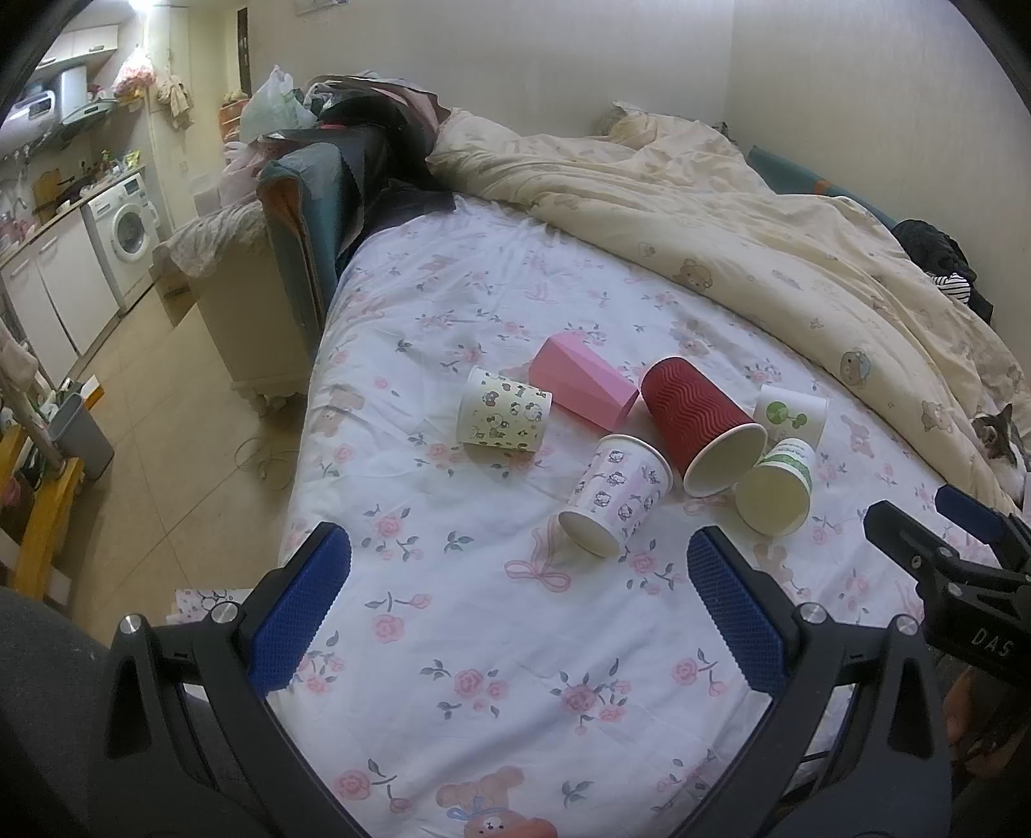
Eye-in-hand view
Suppose someone mistakenly exchanged the positions of the small patterned cup near (502, 411) and the red cup near (714, 440). Would the red cup near (714, 440) end up on the right or left of the small patterned cup near (502, 411) from this camera's view? Return JSON. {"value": "left"}
For someone opposite the camera, to bring the red cup near (714, 440) closer to the small patterned cup near (502, 411), should I say move it to your right or left? Return JSON. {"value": "right"}
